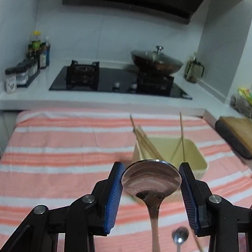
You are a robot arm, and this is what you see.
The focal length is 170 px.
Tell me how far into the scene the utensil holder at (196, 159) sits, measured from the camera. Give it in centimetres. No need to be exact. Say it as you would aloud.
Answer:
Forty-one centimetres
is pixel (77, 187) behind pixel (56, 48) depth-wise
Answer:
Nope
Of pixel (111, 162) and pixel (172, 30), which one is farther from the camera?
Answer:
Pixel (172, 30)
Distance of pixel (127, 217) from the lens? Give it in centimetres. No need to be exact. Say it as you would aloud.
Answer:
Thirty-five centimetres
